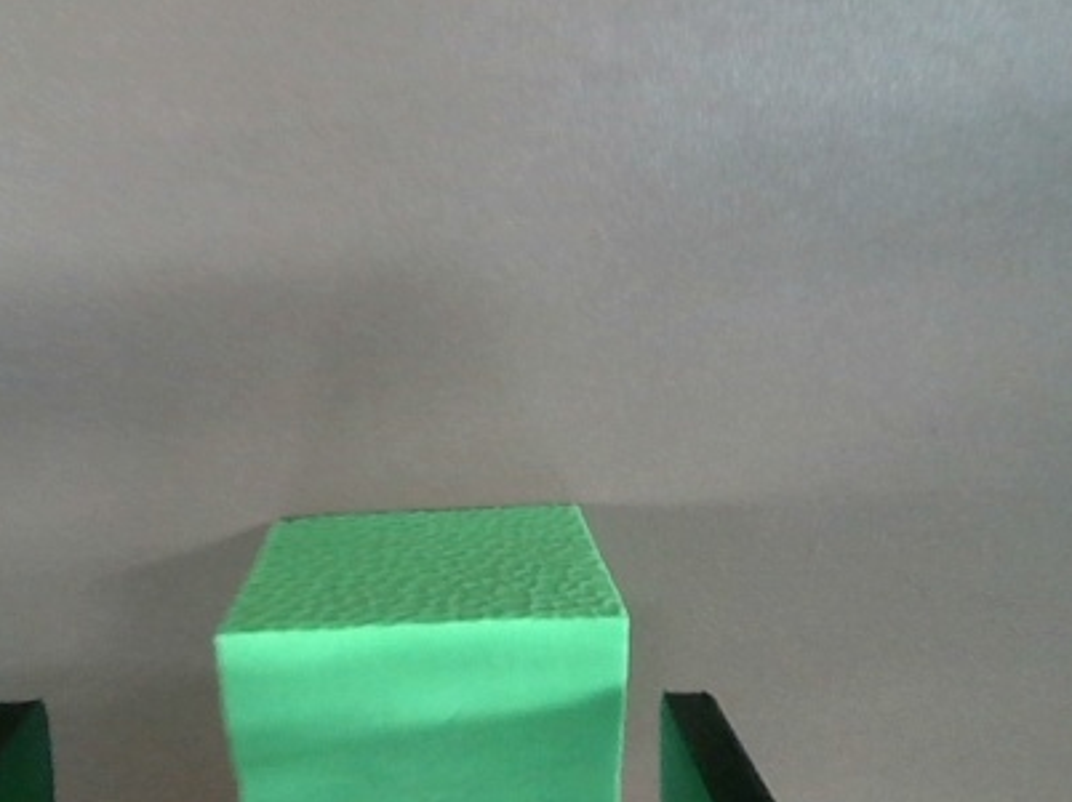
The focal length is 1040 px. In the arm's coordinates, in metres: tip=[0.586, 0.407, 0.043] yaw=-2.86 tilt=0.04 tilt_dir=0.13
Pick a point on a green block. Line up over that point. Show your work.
Green block: pixel (422, 667)
Spot straight below the gripper: (356, 715)
Gap right in the picture: about 0.011 m
Gap up in the picture: about 0.014 m
Picture right, in the arm's axes = (cos(yaw), sin(yaw)) = (cos(-2.86), sin(-2.86)) = (-0.961, -0.278)
Picture up, in the arm's axes = (-sin(yaw), cos(yaw)) = (0.278, -0.961)
Move = gap right * picture right + gap up * picture up = 0.011 * (-0.961, -0.278) + 0.014 * (0.278, -0.961) = (-0.007, -0.017) m
Goal = tip + move = (0.586, 0.407) + (-0.007, -0.017) = (0.579, 0.390) m
Length of the move = sqrt((-0.007)^2 + (-0.017)^2) = 0.018 m
Lined up before the move (within 0.02 m)? 0.018 < 0.02, so yes
